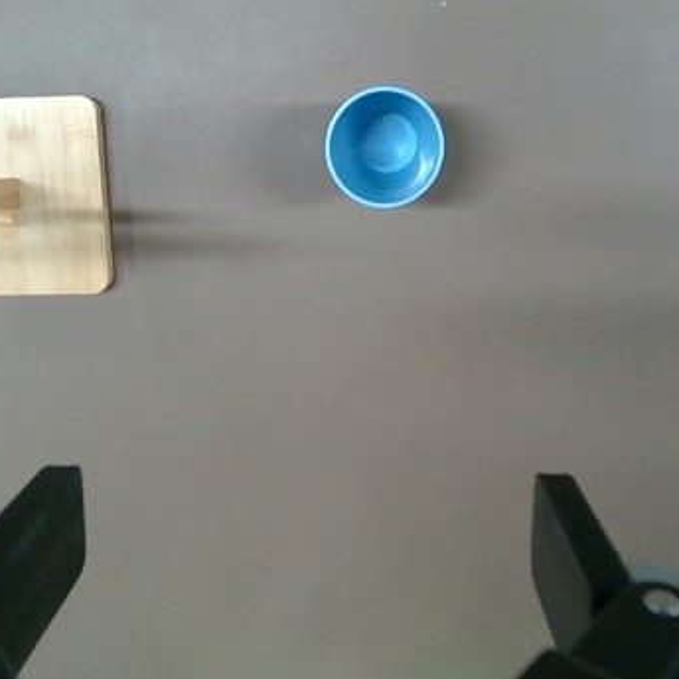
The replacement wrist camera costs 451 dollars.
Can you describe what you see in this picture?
A round blue cup and a light wooden board with a small wooden piece on it sit on a plain grey-brown surface, with two black gripper fingers at the lower corners.
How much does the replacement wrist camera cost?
It costs 451 dollars.
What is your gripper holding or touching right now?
My gripper isn't holding anything; its fingers are open and empty.
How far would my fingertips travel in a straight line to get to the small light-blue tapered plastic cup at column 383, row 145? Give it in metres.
0.443 m
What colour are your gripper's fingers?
They are black.
